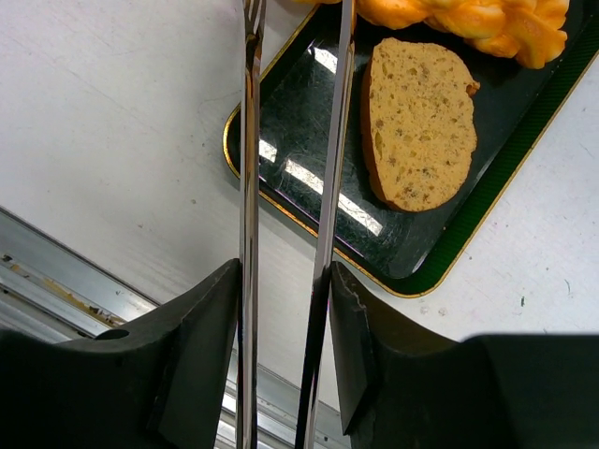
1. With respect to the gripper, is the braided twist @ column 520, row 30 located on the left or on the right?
right
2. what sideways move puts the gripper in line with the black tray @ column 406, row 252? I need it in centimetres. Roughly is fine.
right 9
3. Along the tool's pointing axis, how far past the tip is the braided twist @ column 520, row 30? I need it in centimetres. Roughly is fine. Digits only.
18
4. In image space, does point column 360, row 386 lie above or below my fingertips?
below
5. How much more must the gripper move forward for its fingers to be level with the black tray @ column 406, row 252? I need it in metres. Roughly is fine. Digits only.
0.08
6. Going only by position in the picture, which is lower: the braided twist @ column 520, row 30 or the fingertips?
the fingertips
